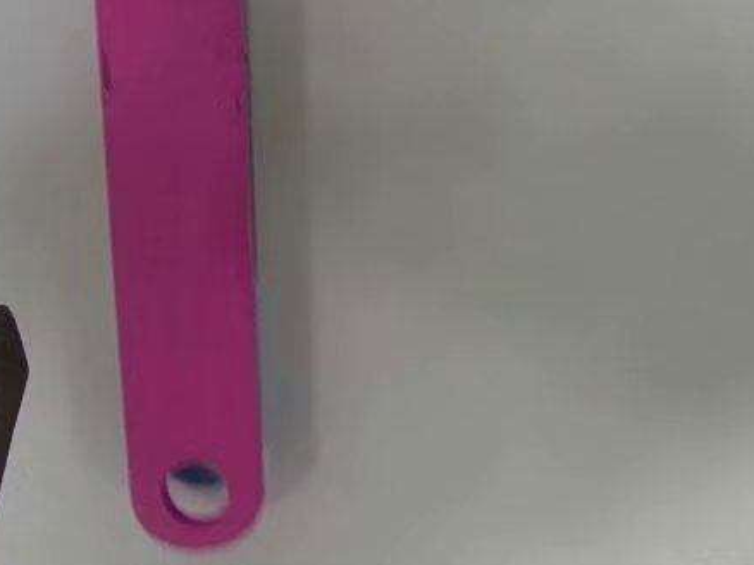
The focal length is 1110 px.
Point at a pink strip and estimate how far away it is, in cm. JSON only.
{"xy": [164, 236], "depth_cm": 15.6}
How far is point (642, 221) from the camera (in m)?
0.167
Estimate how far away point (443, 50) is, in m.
0.163
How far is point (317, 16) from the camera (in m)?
0.163
